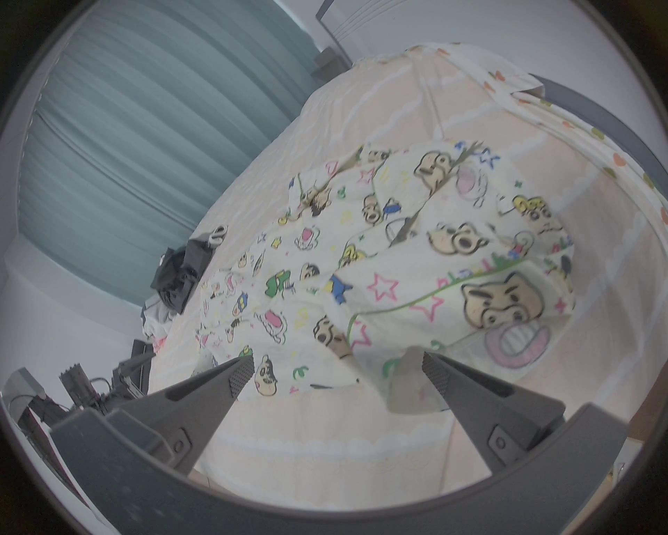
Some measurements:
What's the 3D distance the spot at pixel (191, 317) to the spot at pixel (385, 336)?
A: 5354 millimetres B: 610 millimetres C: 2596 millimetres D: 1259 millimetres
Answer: B
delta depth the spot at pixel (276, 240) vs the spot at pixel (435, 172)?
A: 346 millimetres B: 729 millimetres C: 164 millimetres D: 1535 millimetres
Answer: C
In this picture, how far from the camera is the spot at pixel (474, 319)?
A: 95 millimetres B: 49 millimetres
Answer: A
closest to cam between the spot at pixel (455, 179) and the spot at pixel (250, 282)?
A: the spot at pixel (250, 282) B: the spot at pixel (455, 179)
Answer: B
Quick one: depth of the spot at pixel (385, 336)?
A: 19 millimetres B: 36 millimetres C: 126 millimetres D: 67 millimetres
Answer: C
